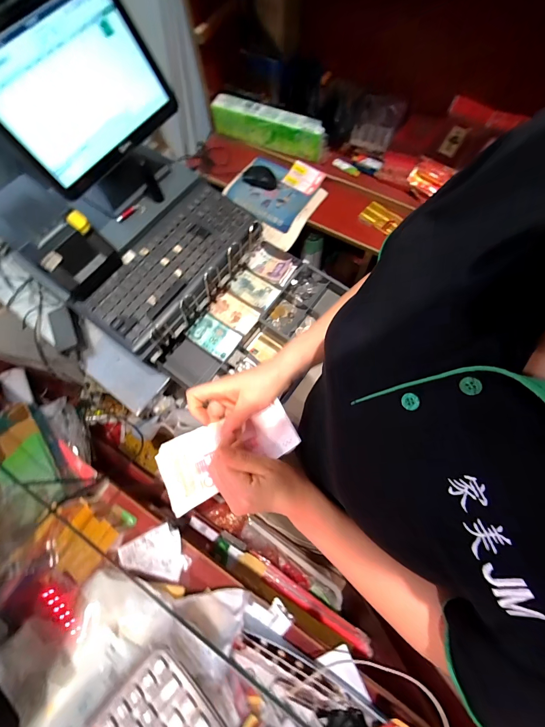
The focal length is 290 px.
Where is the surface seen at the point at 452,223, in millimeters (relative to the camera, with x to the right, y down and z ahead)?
(142, -111, 232)

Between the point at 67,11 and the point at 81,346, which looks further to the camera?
the point at 81,346

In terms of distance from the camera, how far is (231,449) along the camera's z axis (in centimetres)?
29.8

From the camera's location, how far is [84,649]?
0.435m

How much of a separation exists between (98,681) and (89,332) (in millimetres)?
644

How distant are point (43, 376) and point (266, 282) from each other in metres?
0.991

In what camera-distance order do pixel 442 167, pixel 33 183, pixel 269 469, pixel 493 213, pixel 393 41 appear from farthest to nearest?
pixel 393 41, pixel 442 167, pixel 33 183, pixel 269 469, pixel 493 213

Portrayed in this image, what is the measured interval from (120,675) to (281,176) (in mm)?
1046

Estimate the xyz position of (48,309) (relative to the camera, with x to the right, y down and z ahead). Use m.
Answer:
(-0.540, -0.131, 0.708)

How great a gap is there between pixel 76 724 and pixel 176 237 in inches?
30.57

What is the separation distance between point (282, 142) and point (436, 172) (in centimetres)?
40.4

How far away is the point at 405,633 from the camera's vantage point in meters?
0.277

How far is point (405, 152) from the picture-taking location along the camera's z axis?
2.423ft

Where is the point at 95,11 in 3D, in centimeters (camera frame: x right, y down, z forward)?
(-28.2, -56.0, 46.8)

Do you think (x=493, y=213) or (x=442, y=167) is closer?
(x=493, y=213)

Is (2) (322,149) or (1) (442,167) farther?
(2) (322,149)

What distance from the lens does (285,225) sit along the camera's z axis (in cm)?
77.1

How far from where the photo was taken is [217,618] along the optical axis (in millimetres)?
490

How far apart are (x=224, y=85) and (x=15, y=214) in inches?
26.08

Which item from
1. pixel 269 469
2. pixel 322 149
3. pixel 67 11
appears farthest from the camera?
pixel 322 149

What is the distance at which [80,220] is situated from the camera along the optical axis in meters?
0.528

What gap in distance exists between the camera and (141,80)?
55.5 cm

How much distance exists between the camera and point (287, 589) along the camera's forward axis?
0.786m
